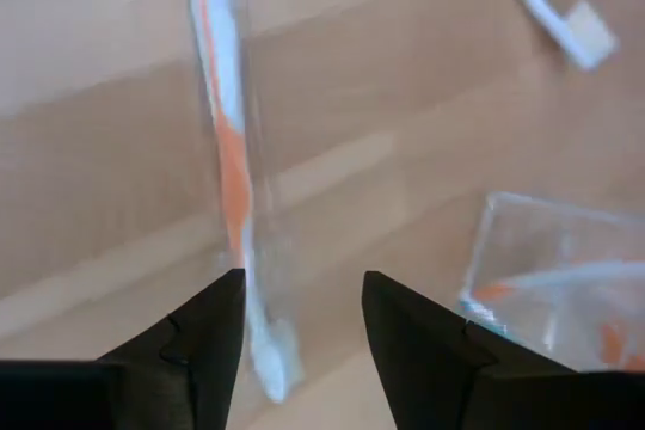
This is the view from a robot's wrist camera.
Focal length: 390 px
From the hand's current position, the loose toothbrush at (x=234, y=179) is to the left.
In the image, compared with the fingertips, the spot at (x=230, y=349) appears lower.
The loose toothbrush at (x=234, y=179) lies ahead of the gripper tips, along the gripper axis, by 3.4cm.
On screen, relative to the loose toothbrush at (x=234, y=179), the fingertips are lower.
